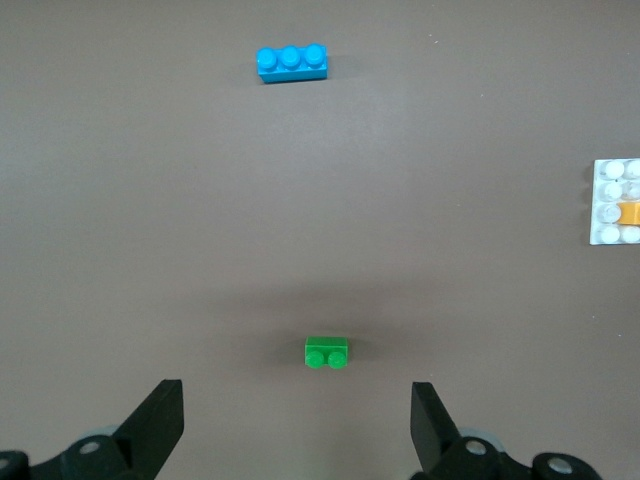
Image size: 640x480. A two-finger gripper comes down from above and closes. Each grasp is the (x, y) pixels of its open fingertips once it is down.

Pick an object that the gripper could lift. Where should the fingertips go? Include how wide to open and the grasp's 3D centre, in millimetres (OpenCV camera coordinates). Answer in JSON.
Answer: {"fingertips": [[326, 334], [326, 365]], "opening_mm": 51, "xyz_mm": [6, 161, 589]}

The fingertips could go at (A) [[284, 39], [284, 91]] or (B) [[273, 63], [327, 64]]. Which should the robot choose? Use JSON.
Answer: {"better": "A", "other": "finger_hits_object"}

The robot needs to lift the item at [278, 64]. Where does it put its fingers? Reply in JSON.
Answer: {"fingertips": [[287, 39], [297, 90]]}

